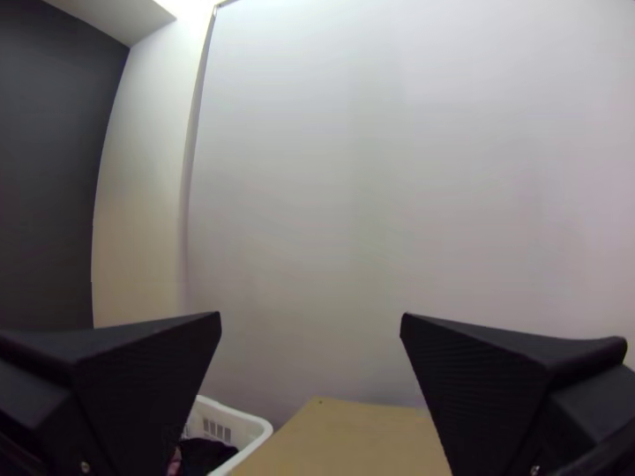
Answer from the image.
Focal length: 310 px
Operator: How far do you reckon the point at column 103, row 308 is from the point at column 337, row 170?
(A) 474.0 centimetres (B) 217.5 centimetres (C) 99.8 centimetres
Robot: (C) 99.8 centimetres
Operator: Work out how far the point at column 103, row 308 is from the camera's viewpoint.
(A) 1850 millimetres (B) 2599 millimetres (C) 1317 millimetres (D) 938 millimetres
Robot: (D) 938 millimetres
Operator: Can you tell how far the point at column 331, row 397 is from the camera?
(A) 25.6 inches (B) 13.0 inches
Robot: (A) 25.6 inches
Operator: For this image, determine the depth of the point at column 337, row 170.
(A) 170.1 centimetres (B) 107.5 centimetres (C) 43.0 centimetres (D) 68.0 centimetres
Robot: (D) 68.0 centimetres
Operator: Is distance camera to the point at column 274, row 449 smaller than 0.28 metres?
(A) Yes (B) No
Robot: (B) No
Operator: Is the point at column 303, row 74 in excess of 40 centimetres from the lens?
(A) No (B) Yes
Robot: (B) Yes
